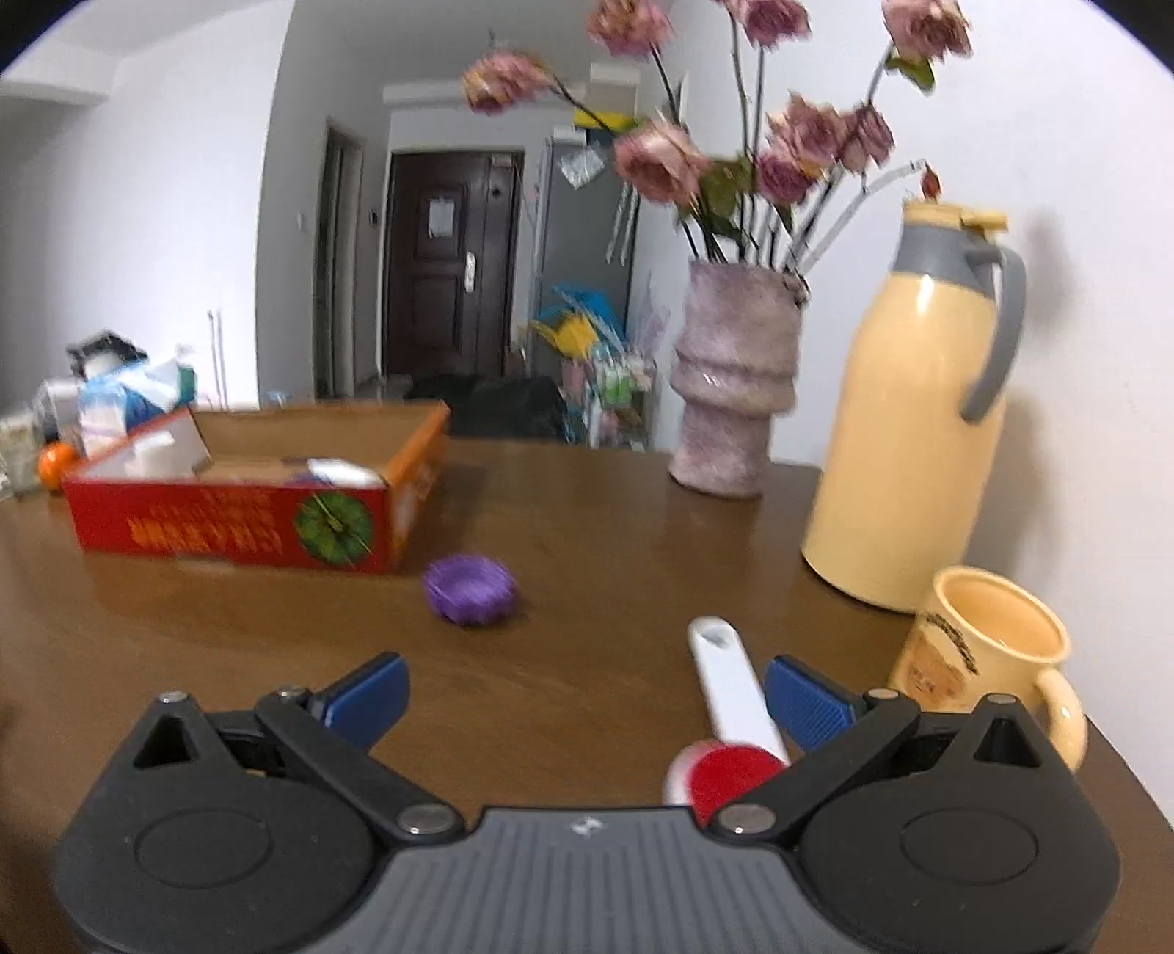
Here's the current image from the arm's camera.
If the camera fired its flash, would the yellow mug catch more of that light than the purple cap near (472, 577)?
Answer: yes
If the yellow mug were nudged slightly rightward in the image, would it get farther sideways from the purple cap near (472, 577)?
Answer: yes
From the camera's view, is it untrue that the yellow mug is not to the left of the purple cap near (472, 577)?
Answer: no
Cropping away the upper part of the picture bit by bit, which of the purple cap near (472, 577) or the yellow thermos is the last to remain?
Answer: the purple cap
If you spun the picture half a turn, which of the yellow thermos or the purple cap near (472, 577) would sit lower in the frame?
Answer: the yellow thermos
